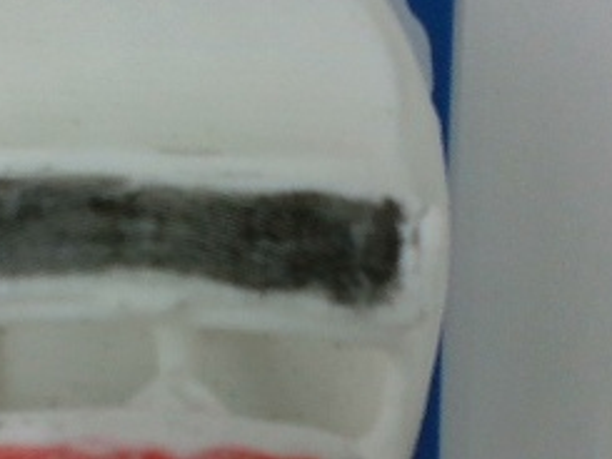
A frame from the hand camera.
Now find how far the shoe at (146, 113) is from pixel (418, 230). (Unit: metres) 0.038
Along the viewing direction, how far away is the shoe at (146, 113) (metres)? 0.095
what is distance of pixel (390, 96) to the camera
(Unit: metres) 0.101
